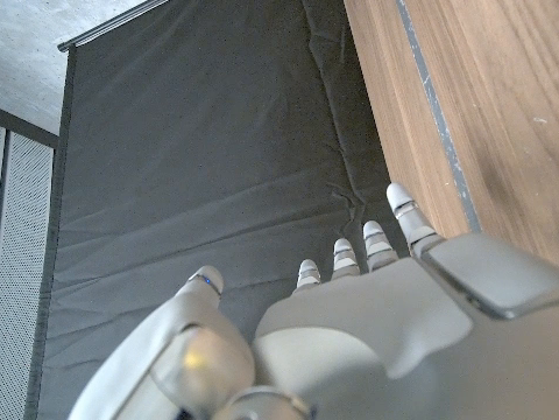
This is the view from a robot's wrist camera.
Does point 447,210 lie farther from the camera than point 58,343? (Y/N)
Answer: N.
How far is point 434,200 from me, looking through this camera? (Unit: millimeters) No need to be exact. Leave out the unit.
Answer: 293
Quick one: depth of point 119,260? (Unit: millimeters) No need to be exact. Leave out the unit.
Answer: 639
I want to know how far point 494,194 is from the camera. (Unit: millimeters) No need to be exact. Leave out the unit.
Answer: 178
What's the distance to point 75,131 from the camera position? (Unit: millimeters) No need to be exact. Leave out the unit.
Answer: 817
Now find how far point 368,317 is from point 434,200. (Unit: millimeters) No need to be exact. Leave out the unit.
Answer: 288
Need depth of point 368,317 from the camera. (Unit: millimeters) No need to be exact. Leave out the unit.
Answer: 60
